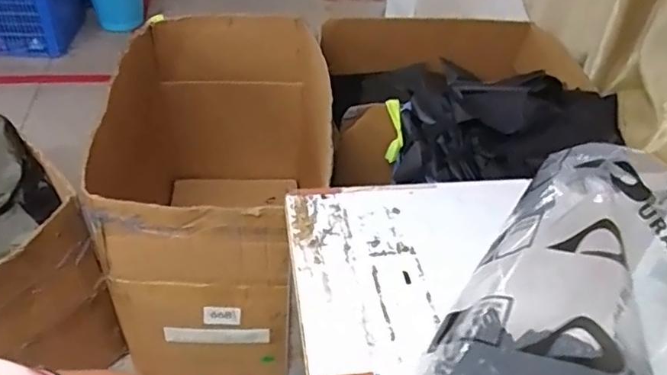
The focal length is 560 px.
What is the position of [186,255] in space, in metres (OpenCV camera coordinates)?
(-0.261, 0.121, 0.982)

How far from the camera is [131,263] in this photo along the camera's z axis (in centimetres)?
99.6

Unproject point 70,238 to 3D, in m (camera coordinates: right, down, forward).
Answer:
(-0.475, 0.092, 0.992)

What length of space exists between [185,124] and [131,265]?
2.268ft

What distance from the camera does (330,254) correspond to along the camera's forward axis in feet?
2.133

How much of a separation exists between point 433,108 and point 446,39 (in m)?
0.509

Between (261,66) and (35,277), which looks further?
(261,66)

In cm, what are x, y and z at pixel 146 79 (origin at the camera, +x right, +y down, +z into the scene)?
(-47.0, -27.1, 138.3)

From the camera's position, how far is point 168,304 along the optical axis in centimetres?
105.7

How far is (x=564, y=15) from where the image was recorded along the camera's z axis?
150.8 cm

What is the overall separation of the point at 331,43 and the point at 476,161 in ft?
2.124

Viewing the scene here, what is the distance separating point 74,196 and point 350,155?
55.3 cm

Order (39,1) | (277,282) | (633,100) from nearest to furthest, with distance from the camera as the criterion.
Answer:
(277,282) → (633,100) → (39,1)

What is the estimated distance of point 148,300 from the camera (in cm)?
105.3

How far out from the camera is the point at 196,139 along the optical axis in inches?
65.10

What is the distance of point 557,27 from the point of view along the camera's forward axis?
1537 mm

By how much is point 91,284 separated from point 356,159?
0.599 m

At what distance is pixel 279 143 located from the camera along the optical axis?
68.13 inches

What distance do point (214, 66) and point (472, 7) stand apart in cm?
103.4

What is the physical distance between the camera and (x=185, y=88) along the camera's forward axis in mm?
1509

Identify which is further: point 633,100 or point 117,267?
point 633,100

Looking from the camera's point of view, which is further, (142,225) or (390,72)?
(390,72)

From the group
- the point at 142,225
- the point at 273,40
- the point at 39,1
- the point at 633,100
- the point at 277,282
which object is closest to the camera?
the point at 142,225
